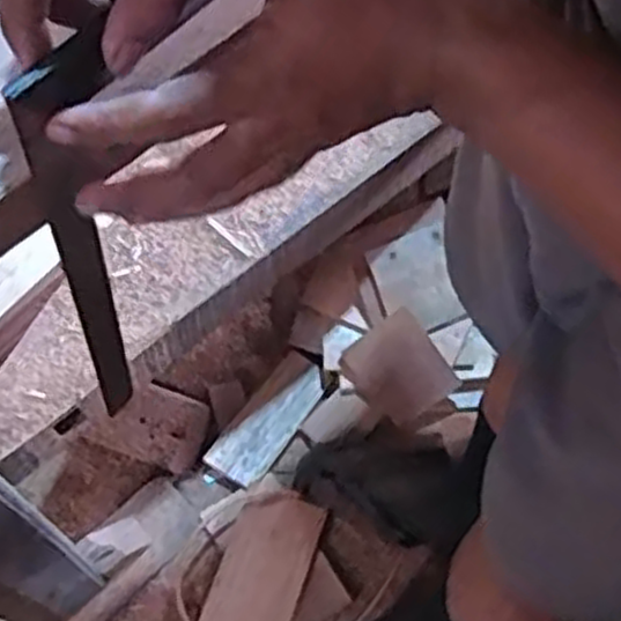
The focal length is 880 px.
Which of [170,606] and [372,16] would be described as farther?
[170,606]

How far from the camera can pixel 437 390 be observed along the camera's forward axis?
1185mm

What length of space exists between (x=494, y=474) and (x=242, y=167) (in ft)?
1.29

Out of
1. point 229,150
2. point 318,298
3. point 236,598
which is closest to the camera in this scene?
point 229,150

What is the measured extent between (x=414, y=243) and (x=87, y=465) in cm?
52.8

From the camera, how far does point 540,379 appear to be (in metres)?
0.57

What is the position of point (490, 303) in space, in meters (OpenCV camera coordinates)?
(0.152, -0.004, 0.744)

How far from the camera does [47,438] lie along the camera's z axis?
87.9 cm

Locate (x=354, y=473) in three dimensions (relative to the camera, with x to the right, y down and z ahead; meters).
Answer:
(0.059, 0.220, 1.161)

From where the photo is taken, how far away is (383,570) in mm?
1103

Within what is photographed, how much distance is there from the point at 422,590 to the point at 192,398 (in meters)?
0.40

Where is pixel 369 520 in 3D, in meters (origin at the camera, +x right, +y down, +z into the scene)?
(0.078, 0.279, 1.134)

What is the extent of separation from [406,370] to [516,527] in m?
0.51

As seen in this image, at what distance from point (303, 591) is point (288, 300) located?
1.328ft

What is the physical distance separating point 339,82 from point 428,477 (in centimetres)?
86.7

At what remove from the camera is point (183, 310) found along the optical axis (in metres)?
0.92

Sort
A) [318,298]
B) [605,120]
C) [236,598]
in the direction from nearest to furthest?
1. [605,120]
2. [236,598]
3. [318,298]

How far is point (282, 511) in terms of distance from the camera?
3.650ft

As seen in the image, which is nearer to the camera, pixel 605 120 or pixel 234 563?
pixel 605 120

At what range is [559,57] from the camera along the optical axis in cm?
34.2

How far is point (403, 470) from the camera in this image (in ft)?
3.82

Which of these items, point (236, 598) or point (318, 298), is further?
point (318, 298)

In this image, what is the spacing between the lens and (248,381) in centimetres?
121.9
